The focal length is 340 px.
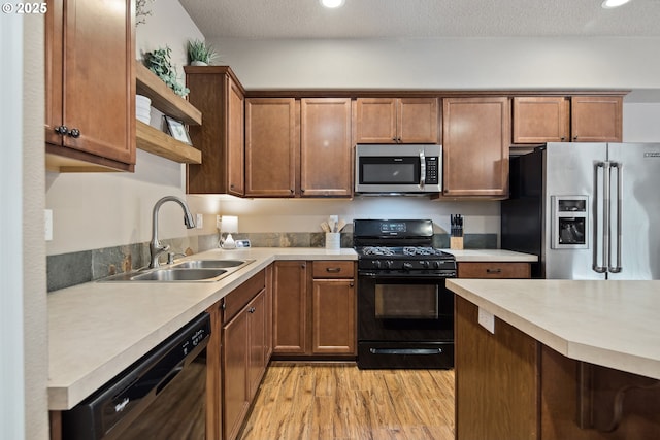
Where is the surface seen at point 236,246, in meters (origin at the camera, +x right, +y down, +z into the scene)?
(-0.86, 0.25, 3.16)

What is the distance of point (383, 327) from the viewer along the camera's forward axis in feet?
8.95

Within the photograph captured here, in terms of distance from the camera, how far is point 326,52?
303 cm

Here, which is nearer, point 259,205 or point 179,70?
point 179,70

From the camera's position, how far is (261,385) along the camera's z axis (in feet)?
8.04

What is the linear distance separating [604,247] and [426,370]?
1663 millimetres

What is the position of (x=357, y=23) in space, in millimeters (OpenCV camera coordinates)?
(226, -1632, 2824)

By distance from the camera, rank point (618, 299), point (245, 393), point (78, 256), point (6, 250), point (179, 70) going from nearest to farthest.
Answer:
1. point (6, 250)
2. point (618, 299)
3. point (78, 256)
4. point (245, 393)
5. point (179, 70)

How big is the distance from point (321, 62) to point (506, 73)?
1.65 m

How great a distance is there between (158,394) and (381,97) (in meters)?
2.80

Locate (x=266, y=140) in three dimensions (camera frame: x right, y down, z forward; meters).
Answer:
(-0.56, -0.70, 3.03)

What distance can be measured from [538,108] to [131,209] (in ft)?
10.7

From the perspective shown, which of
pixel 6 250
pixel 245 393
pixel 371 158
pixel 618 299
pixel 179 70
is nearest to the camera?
pixel 6 250

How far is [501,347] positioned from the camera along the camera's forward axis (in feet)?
3.73

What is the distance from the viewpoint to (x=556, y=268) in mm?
2643

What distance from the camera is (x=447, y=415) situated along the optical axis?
208cm

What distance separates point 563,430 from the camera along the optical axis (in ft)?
3.07

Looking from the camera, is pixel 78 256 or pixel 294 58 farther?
pixel 294 58

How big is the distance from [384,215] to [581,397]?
252cm

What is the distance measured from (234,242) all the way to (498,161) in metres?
2.46

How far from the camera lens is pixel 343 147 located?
9.93 feet

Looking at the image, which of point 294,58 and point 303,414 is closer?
point 303,414

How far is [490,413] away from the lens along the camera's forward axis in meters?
1.21
